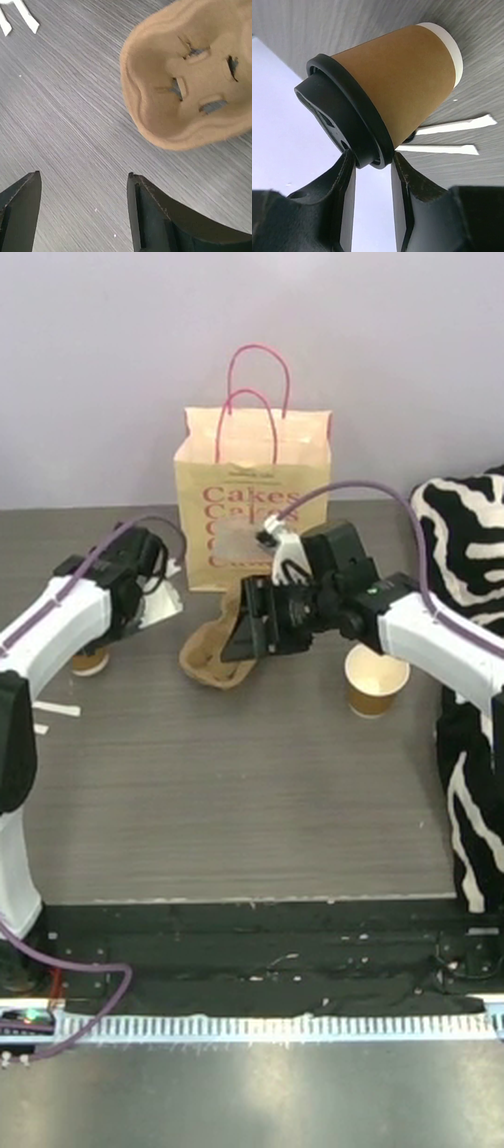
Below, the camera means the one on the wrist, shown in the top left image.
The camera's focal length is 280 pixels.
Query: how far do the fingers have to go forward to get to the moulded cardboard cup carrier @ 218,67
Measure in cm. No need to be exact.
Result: 11 cm from the fingertips.
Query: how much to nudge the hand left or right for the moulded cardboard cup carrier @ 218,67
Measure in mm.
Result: For the moulded cardboard cup carrier @ 218,67: 105 mm right.
